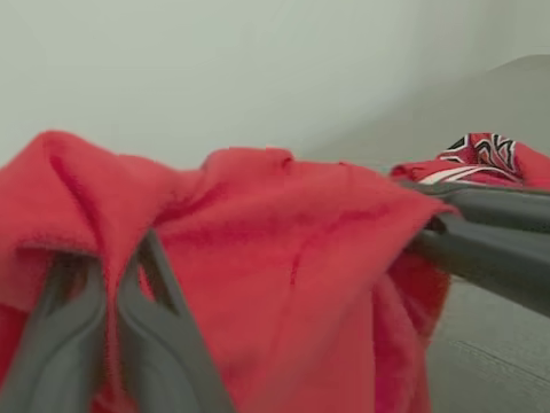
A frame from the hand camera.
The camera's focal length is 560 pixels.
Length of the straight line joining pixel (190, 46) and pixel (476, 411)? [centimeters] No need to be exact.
roughly 60 cm
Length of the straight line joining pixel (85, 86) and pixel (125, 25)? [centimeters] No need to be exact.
roughly 10 cm
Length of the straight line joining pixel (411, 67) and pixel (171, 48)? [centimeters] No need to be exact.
roughly 65 cm
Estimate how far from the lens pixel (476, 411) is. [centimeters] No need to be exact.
roughly 52 cm
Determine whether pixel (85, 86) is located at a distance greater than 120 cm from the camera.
no
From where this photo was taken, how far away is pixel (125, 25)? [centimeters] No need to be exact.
roughly 75 cm
